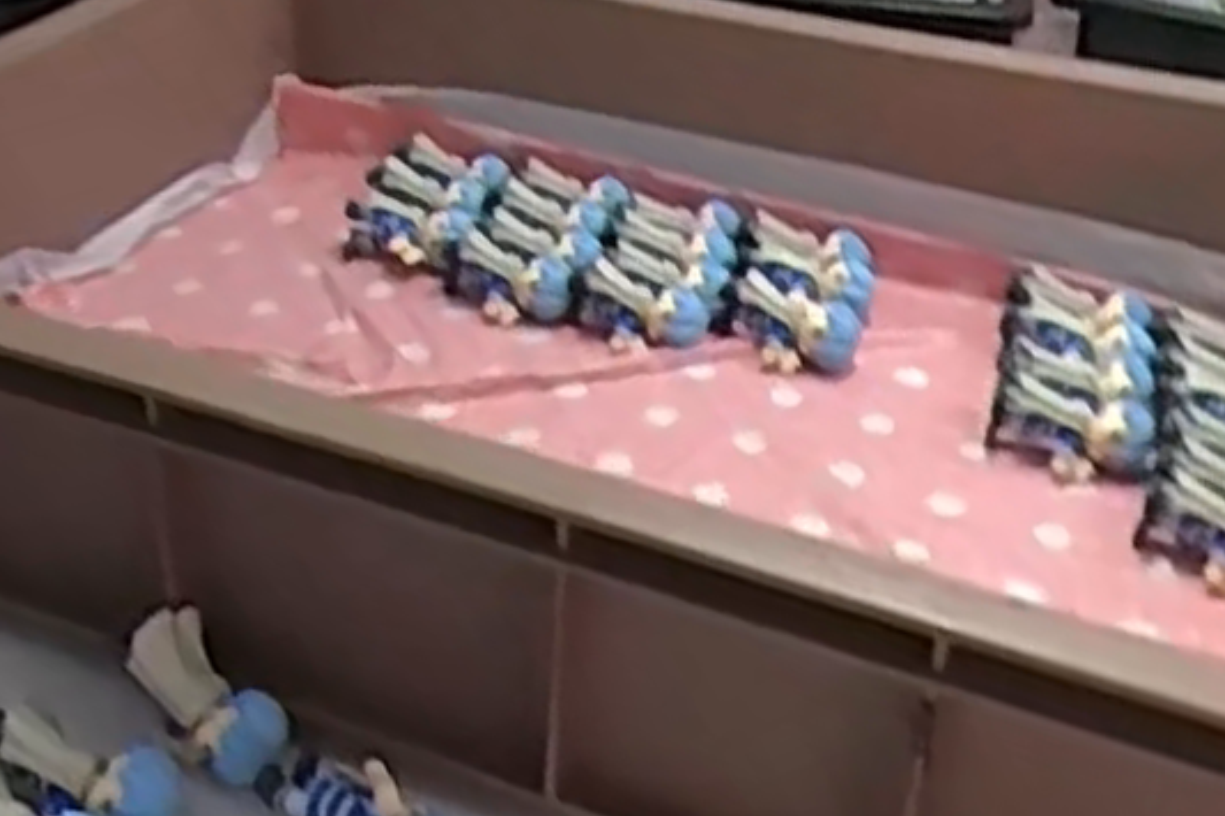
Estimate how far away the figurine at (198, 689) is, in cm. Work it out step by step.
Edge pixels: (140, 622), (268, 767)
Real size ≈ 6.1 cm
Size in pixels = √((268 − 140)² + (767 − 622)²) = 193 px
Focal length ≈ 1620 px
Distance from the camera = focal length × real size ÷ size in pixels = 1620 × 6.1 ÷ 193 = 51.2 cm
